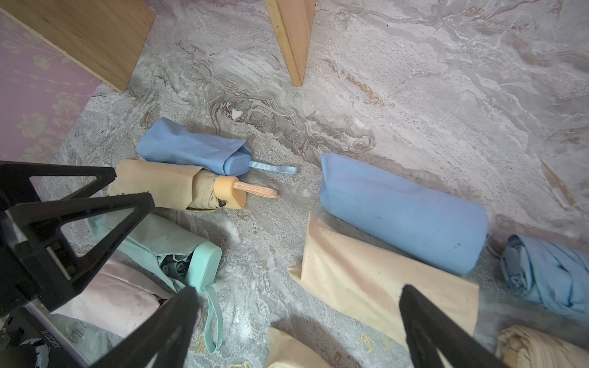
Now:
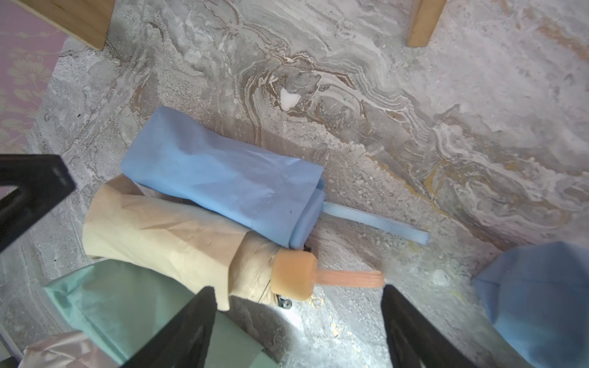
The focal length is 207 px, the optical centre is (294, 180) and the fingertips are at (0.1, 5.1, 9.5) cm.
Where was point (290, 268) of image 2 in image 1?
[223, 180]
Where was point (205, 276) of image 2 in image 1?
[180, 183]
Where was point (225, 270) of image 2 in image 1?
[190, 178]
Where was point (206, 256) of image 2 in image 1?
[181, 174]
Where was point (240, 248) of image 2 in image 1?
[199, 172]
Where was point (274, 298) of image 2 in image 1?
[216, 201]
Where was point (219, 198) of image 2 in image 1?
[190, 152]
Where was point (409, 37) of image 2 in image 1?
[292, 82]
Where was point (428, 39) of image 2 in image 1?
[301, 82]
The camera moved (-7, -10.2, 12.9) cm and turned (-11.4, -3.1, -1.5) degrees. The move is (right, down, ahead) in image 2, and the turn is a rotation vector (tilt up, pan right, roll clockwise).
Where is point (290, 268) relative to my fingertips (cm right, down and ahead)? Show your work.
Match in image 1: (223, 180)
Lens distortion: small
With the camera's turn undone = (223, 180) rotated by (11.4, 3.1, 1.5) degrees = (235, 137)
Disparity in y = 137 - 268 = -131 px
Pixels from centre = 137 - 180 = -43 px
Depth = (focal length × move down - pixels from centre × move ahead) / disparity = (207 × (-10.2) - (-43) × 12.9) / (-131) = (-2111.4 - (-554.7)) / (-131) = -1556.7 / (-131) = 11.9 cm
Right of the camera ≈ -0.2 cm
Down from the camera ≈ 4.7 cm
From the fingertips = (right, down, depth) - fingertips = (-0.2, 4.7, 11.9) - (0.1, 5.1, 9.5) = (-0.3, -0.4, 2.4) cm
Between the fingers? no
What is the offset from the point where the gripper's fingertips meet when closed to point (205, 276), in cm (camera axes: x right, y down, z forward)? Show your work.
Match in image 1: (180, 183)
Lens distortion: small
With the camera's turn undone = (180, 183) rotated by (11.4, 3.1, 1.5) degrees = (193, 139)
Disparity in y = 139 - 276 = -137 px
Pixels from centre = 139 - 180 = -41 px
Depth = (focal length × move down - pixels from centre × move ahead) / disparity = (207 × (-10.2) - (-41) × 12.9) / (-137) = (-2111.4 - (-528.9)) / (-137) = -1582.5 / (-137) = 11.6 cm
Right of the camera ≈ -4.9 cm
Down from the camera ≈ 5.0 cm
From the fingertips = (right, down, depth) - fingertips = (-4.9, 5.0, 11.6) - (0.1, 5.1, 9.5) = (-5.0, -0.1, 2.1) cm
Between the fingers? no
